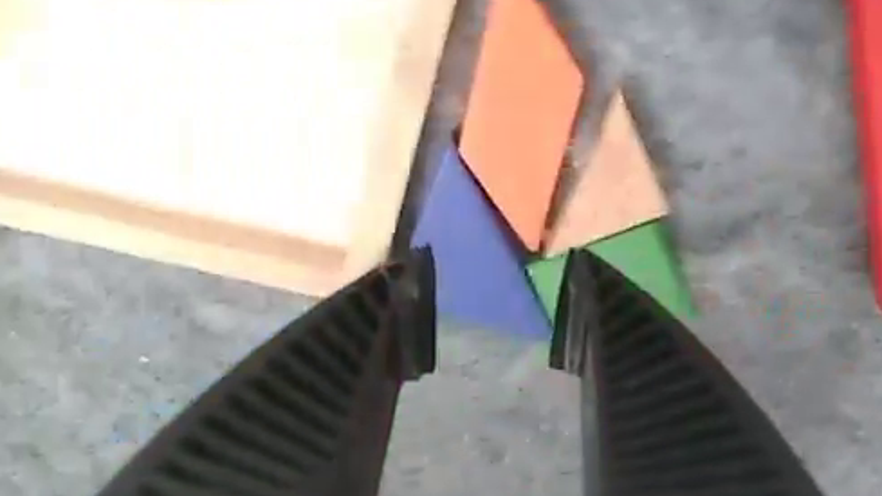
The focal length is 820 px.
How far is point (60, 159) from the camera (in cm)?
20.9
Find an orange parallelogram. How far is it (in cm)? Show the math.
Location: (522, 101)
Edge pixels: (471, 92), (578, 116)
Size in pixels = √((578 - 471)² + (116 - 92)²) = 110 px
Actual size ≈ 2.6 cm
Distance = focal length · actual size / size in pixels = 820 · 2.6 / 110 = 19.4 cm
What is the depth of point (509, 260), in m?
0.21
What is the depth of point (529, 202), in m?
0.20
